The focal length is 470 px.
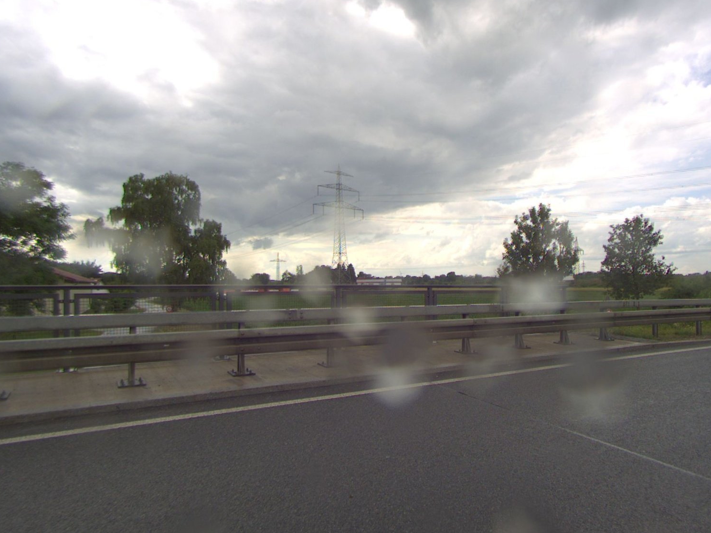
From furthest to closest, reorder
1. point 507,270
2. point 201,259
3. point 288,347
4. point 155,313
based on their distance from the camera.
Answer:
point 201,259
point 507,270
point 288,347
point 155,313

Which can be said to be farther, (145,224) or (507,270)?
(145,224)

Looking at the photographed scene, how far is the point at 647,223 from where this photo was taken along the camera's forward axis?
42801mm

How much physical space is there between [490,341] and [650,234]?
43.7 meters

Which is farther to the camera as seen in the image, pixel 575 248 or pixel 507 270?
pixel 507 270

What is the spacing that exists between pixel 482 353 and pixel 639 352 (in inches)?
124

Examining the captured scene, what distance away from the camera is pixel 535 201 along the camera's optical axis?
38961 millimetres

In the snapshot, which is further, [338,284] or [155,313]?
[338,284]

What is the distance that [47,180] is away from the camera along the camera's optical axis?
21.9 meters

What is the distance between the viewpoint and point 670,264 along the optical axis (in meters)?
42.3

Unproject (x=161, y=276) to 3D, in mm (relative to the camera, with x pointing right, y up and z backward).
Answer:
(-18758, -889, -45675)

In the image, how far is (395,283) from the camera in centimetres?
883

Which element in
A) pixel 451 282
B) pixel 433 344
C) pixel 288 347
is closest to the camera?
pixel 288 347

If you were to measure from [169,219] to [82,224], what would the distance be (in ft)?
26.1

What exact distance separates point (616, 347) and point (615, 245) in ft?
140

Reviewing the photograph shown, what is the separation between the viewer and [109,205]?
42606 millimetres

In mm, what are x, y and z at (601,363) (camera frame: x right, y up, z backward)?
(3925, -1494, -7455)

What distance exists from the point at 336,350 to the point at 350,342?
1171mm

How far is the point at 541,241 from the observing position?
41.0 m

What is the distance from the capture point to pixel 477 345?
8653mm

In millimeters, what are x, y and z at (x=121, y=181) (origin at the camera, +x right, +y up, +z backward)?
(-23563, 8258, -47691)

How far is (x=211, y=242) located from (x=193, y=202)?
541cm

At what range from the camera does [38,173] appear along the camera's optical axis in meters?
21.9
